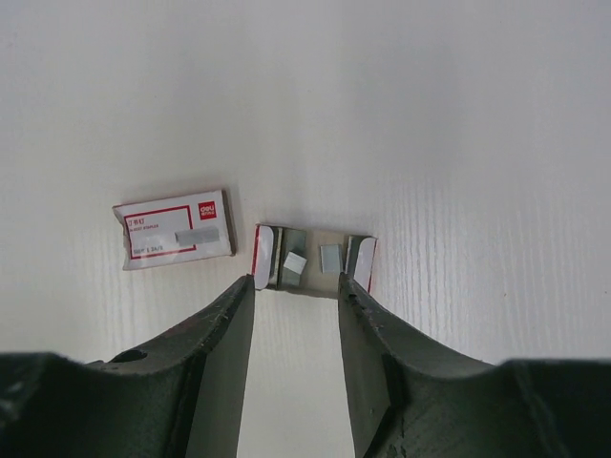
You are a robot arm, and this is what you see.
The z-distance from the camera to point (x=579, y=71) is 8 in.
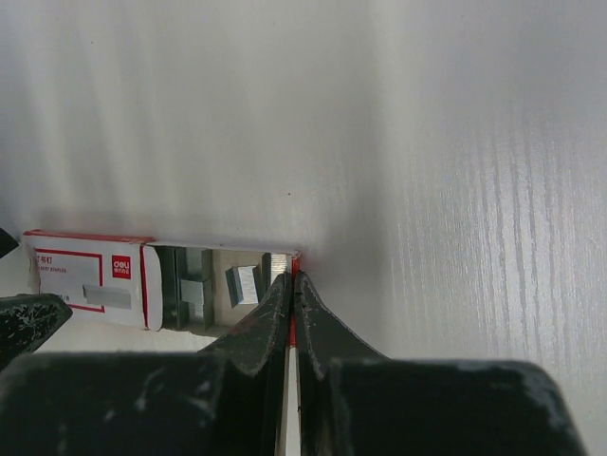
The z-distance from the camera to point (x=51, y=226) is 7 in.
